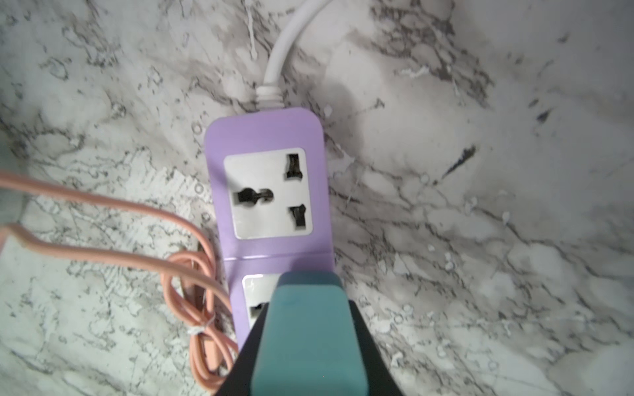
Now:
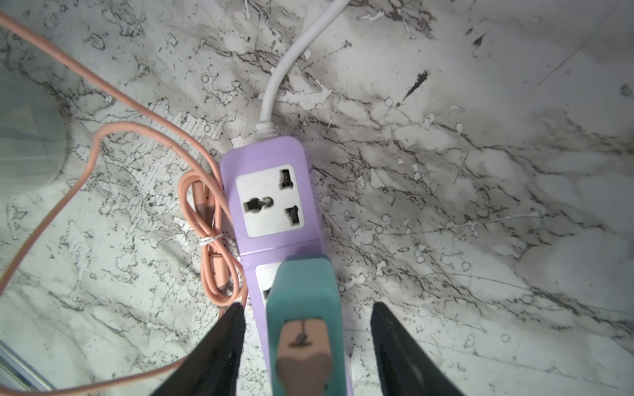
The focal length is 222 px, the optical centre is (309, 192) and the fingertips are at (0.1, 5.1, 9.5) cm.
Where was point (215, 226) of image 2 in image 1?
[206, 307]
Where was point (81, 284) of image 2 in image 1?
[49, 347]
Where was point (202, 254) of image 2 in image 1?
[191, 340]
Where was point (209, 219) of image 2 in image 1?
[199, 298]
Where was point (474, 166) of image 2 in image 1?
[517, 261]
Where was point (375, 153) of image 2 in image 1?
[402, 236]
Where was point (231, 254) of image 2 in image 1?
[224, 336]
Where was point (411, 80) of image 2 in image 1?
[454, 156]
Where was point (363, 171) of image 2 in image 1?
[386, 255]
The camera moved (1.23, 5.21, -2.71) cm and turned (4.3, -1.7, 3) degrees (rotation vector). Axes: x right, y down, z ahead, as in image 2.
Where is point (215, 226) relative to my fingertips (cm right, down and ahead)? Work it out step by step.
In image 1: (206, 307)
Lens distortion: small
Without the rotation = (206, 307) rotated by (-4.3, 1.7, -3) degrees = (216, 333)
Parallax in y = 333 - 226 = 107 px
Pixels from centre = 333 - 192 = 141 px
Depth = (focal length * move down - pixels from centre * move ahead) / parallax = (222 * 5.21 - 141 * (-2.71)) / 107 = (1156.62 - (-382.11)) / 107 = 1538.73 / 107 = 14.4 cm
Right of the camera = (x - centre x) * depth / focal length = (215 - 309) * 14.4 / 222 = -6.1 cm
Down from the camera = (y - centre y) * depth / focal length = (226 - 192) * 14.4 / 222 = 2.2 cm
Offset = (right, down, depth) - fingertips = (-6.1, 2.2, 14.4) - (0.1, 5.1, 9.5) = (-6.2, -2.9, 4.9) cm
Between the fingers? no
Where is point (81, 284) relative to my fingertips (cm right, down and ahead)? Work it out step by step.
In image 1: (49, 347)
Lens distortion: small
Without the rotation = (49, 347) rotated by (-4.3, 1.7, -3) degrees = (58, 381)
Parallax in y = 381 - 284 = 97 px
Pixels from centre = 381 - 192 = 189 px
Depth = (focal length * move down - pixels from centre * move ahead) / parallax = (222 * 5.21 - 189 * (-2.71)) / 97 = (1156.62 - (-512.19)) / 97 = 1668.81 / 97 = 17.2 cm
Right of the camera ≈ -17.7 cm
Down from the camera ≈ 6.8 cm
Offset = (right, down, depth) - fingertips = (-17.7, 6.8, 17.2) - (0.1, 5.1, 9.5) = (-17.8, 1.7, 7.7) cm
Between the fingers? no
